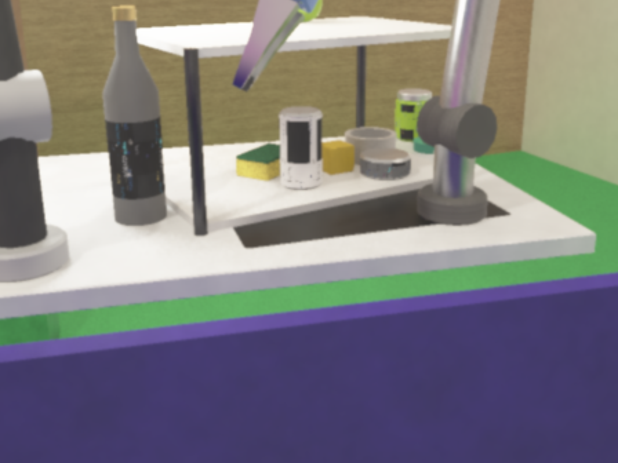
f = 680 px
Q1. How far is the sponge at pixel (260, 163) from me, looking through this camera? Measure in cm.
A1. 111.1 centimetres

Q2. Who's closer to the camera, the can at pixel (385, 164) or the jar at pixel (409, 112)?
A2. The can

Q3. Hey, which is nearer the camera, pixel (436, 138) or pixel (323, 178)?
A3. Pixel (436, 138)

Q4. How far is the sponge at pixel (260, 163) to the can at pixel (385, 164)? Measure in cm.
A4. 20.4 centimetres

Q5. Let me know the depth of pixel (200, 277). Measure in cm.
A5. 82.3 centimetres

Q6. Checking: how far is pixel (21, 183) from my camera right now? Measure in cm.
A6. 78.8 centimetres

